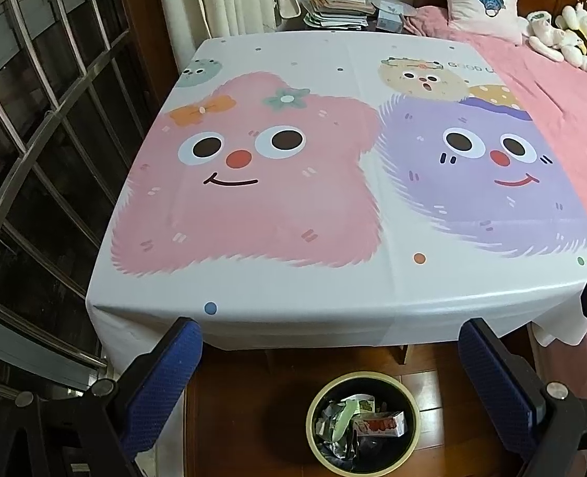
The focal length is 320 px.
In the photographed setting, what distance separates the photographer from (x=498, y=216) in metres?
0.332

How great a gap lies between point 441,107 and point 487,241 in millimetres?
257

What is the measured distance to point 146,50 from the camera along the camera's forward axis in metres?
0.691

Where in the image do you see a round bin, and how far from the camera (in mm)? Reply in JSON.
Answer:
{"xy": [362, 421], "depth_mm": 652}

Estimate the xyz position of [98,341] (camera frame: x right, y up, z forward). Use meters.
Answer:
(-0.431, -0.223, 0.585)

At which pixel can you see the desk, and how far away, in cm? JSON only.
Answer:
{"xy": [306, 290], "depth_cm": 30.4}

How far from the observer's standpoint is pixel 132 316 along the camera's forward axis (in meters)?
0.319

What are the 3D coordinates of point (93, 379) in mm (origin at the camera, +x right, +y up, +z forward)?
(-438, -299, 543)

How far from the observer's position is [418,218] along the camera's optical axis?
33.9cm

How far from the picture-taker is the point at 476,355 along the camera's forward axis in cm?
9.0

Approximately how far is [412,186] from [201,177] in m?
0.264

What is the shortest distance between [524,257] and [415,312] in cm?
15.4

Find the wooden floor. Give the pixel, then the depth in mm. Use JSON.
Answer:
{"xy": [249, 400], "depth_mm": 839}

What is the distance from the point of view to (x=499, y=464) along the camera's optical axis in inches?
25.16

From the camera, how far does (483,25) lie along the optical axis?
36.03 inches

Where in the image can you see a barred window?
(15, 87)

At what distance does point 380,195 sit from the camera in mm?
360

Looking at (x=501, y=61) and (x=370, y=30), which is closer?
(x=501, y=61)

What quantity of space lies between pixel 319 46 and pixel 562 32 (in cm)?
137.4

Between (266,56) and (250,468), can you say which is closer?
(266,56)
